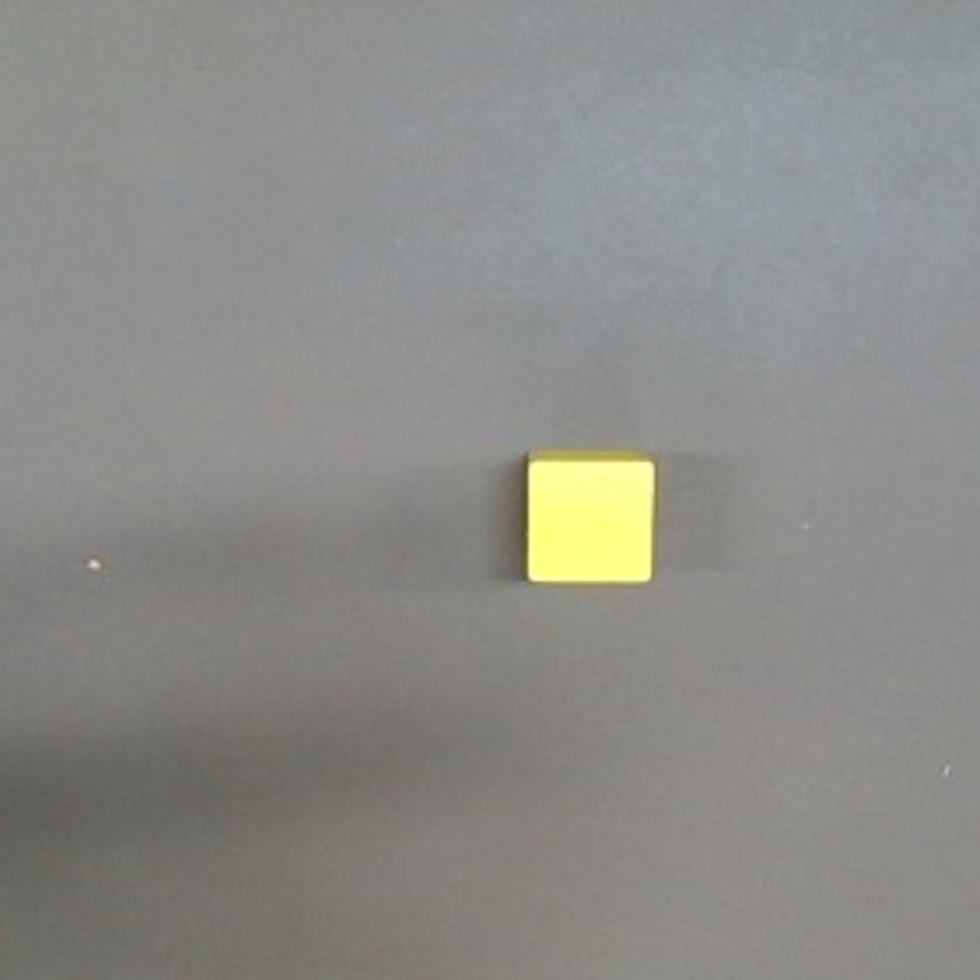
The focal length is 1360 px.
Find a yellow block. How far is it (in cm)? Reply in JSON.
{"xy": [593, 502], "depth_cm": 53.9}
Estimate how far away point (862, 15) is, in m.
0.545
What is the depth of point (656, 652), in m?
0.601
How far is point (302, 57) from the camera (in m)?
0.555
